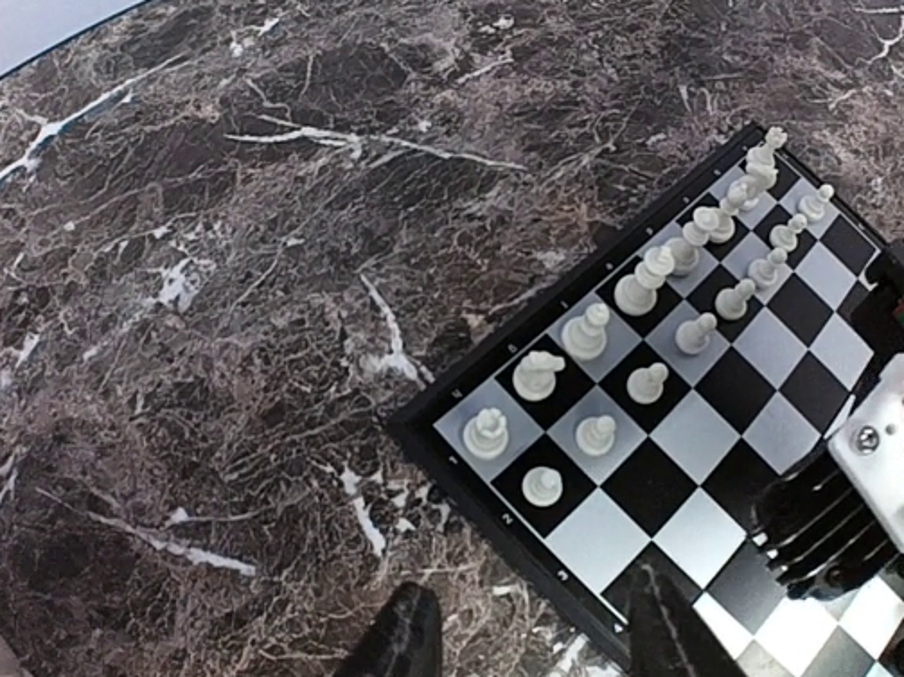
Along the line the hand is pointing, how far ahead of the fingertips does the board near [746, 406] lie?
The forward offset of the board near [746, 406] from the gripper's fingertips along the tool axis is 15.8 centimetres.
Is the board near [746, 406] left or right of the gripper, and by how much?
The lateral move that lines the hand up with the board near [746, 406] is 10.0 centimetres to the right.
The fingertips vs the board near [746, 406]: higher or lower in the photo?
In the photo, the fingertips appear lower than the board near [746, 406].
